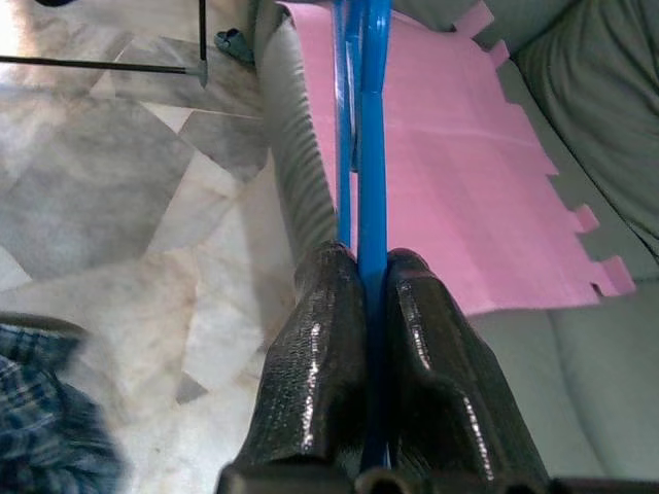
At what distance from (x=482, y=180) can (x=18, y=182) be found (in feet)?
3.001

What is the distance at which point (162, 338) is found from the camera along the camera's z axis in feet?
2.569

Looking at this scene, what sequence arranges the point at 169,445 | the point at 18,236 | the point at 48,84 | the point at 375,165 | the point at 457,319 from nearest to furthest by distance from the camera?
the point at 457,319
the point at 375,165
the point at 169,445
the point at 18,236
the point at 48,84

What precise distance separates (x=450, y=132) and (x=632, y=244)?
339mm

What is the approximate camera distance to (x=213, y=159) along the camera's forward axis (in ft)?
3.427

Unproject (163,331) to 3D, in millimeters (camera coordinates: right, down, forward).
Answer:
(-316, 166, 789)

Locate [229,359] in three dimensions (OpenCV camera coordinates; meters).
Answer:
(-0.193, 0.219, 0.793)

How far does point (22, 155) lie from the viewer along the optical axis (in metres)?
0.908

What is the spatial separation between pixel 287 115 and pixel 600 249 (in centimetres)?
49.7

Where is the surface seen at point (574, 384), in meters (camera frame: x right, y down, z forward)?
(0.271, 0.157, 0.469)

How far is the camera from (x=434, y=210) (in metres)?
0.530

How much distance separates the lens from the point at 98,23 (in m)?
1.191

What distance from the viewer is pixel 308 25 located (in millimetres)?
629

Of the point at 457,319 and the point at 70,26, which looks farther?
the point at 70,26

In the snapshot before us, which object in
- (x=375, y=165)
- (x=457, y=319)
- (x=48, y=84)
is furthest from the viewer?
(x=48, y=84)

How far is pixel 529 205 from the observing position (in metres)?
0.599

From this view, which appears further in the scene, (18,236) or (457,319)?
(18,236)

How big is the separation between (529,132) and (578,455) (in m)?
0.502

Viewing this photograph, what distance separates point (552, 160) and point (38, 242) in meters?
0.963

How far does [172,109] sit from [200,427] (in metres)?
0.791

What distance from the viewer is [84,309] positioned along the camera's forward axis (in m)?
0.777

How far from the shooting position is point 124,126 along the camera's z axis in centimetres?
102.5

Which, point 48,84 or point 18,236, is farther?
point 48,84
